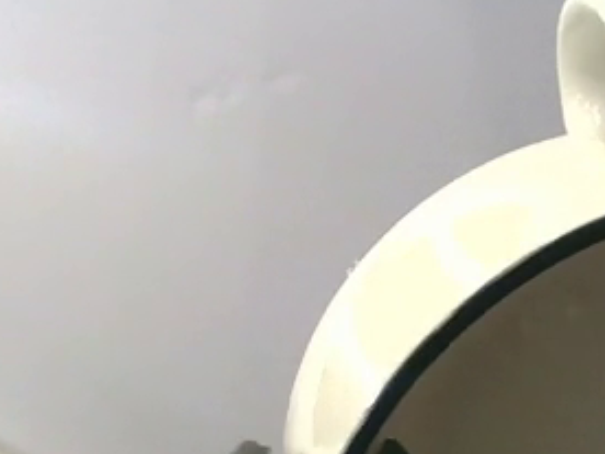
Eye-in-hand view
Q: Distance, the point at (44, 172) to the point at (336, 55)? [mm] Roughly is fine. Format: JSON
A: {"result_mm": 273}
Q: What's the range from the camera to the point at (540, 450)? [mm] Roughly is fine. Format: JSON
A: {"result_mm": 152}
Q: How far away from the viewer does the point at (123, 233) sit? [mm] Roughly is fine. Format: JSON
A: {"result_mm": 803}
